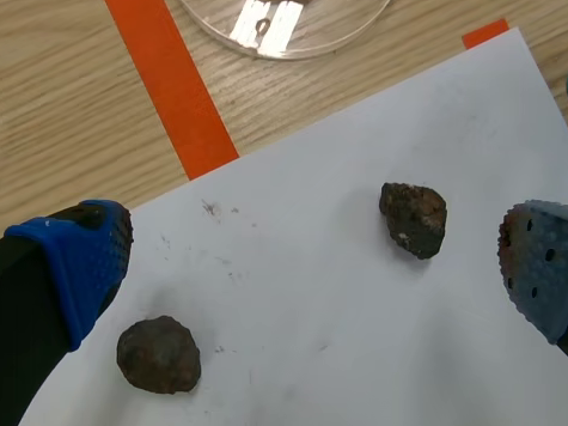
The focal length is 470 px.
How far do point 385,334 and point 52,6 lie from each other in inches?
6.79

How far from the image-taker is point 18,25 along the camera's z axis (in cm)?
17.2

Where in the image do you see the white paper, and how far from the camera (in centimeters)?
(367, 405), 16.7 centimeters

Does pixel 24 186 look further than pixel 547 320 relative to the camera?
Yes

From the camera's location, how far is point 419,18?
0.595ft

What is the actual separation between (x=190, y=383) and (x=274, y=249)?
54 millimetres

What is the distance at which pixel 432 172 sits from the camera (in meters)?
0.176

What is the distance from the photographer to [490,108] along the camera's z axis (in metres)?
0.180

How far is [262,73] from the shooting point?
176mm

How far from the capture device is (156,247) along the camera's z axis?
0.550ft

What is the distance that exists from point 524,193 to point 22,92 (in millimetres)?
190

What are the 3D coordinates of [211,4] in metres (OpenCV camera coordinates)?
(-0.027, -0.078, 0.177)

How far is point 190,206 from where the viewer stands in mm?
170

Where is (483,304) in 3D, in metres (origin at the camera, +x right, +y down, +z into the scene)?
(0.073, 0.034, 0.173)

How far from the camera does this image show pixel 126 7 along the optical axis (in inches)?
6.88

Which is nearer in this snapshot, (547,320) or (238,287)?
(547,320)

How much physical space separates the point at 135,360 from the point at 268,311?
48 millimetres
